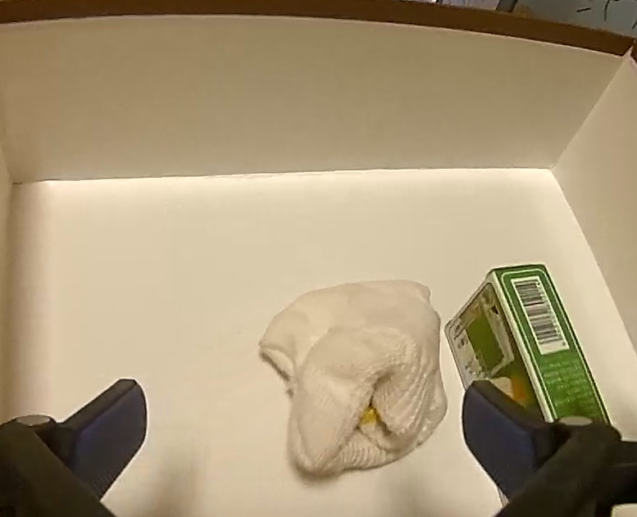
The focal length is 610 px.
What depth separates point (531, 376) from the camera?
0.781ft

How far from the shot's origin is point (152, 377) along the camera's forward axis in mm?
260

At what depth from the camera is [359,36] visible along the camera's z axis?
265 millimetres

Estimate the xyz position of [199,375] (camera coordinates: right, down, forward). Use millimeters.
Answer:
(-52, 52, 265)

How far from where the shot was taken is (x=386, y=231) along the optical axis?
0.33m

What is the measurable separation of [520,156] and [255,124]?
174 mm

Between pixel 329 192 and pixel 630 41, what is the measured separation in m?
0.19

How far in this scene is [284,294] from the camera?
297mm

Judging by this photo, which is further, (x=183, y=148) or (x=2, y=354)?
(x=183, y=148)

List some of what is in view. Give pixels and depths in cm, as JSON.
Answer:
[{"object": "brown-rimmed box", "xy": [322, 8], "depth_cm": 25.0}]

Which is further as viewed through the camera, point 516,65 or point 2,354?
point 516,65

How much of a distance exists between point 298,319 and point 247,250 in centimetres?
6.0

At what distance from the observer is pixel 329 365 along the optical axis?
0.22 meters

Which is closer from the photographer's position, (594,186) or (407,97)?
(407,97)

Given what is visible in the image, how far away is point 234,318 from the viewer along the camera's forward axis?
0.28 m

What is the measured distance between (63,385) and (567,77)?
303 millimetres

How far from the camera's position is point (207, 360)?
0.27m

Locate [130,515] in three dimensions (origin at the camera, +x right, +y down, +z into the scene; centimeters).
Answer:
(-7.5, 10.4, 22.4)
